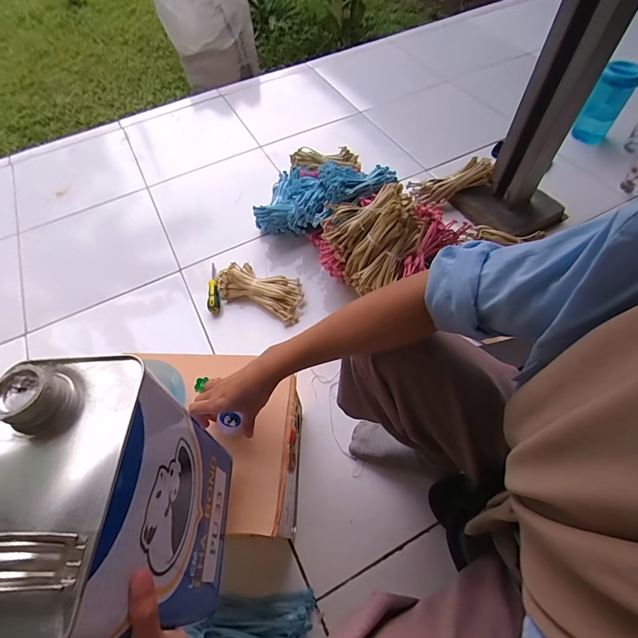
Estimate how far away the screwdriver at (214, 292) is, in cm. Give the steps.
Edge pixels: (213, 263), (213, 315)
Physical size parallel to the image plane ≈ 13.3 cm
Size in pixels = 315 − 263 = 52 px
Focal length ≈ 370 px
Distance from the camera = focal length × physical size / size in pixels = 370 × 13.3 / 52 = 94.6 cm
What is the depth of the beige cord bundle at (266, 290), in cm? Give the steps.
Edge pixels: (217, 274), (303, 307)
Physical size parallel to the image plane ≈ 22.9 cm
Size in pixels = √((303 − 217)² + (307 − 274)²) = 92 px
Distance from the camera = focal length × physical size / size in pixels = 370 × 22.9 / 92 = 92.1 cm
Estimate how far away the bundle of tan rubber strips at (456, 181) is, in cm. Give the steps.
Edge pixels: (410, 195), (494, 162)
Physical size parallel to the image plane ≈ 24.7 cm
Size in pixels = √((494 − 410)² + (195 − 162)²) = 90 px
Distance from the camera = focal length × physical size / size in pixels = 370 × 24.7 / 90 = 101.5 cm
